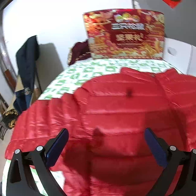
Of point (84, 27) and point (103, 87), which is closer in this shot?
point (103, 87)

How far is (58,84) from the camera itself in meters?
0.326

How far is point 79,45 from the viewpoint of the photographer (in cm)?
52.6

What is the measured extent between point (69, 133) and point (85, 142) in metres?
0.037

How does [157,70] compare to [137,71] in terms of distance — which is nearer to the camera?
[137,71]

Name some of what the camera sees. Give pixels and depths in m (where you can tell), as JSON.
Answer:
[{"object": "desk", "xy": [91, 71], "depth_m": 0.353}, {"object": "white box", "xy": [188, 56]}, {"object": "red gift box", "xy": [124, 34], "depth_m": 0.337}]

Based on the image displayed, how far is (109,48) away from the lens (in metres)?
0.399

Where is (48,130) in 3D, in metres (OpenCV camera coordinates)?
(-0.097, 0.060, 0.156)

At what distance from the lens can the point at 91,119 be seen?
167mm

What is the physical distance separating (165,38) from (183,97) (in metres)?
0.360

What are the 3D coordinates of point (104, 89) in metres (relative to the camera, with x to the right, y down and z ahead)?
(0.015, -0.019, 0.205)

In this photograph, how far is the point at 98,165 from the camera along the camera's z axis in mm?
105

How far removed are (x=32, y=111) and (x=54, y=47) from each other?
0.640m

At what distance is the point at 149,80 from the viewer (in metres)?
0.215

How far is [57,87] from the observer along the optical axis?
0.305 m

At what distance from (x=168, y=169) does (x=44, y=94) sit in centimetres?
35.9

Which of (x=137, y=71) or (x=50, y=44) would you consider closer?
(x=137, y=71)

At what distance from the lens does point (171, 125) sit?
0.401ft
